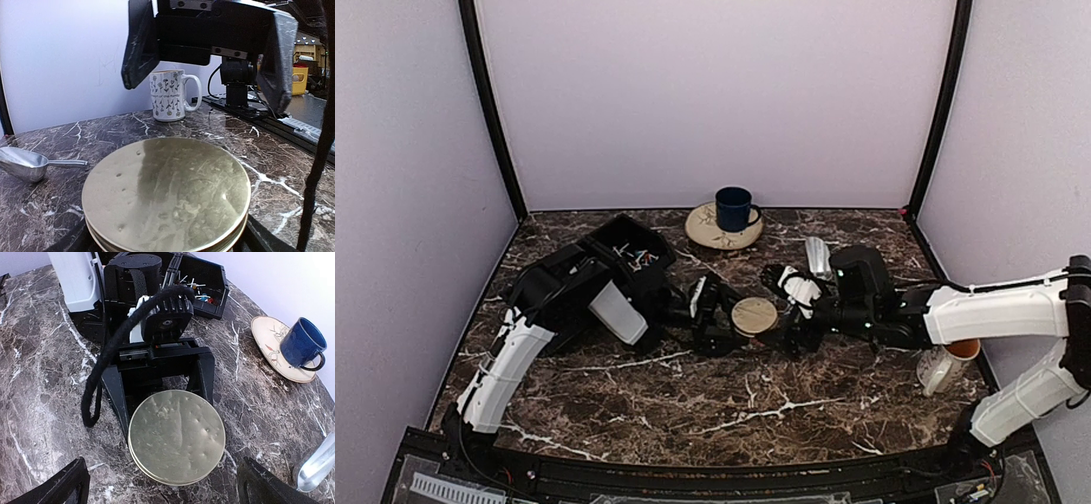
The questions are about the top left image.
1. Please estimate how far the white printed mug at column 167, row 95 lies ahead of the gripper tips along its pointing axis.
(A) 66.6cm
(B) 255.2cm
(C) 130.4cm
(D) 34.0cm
D
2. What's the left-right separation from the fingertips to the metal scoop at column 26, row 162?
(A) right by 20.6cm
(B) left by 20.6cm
B
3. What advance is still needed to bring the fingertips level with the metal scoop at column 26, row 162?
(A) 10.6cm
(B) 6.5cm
A
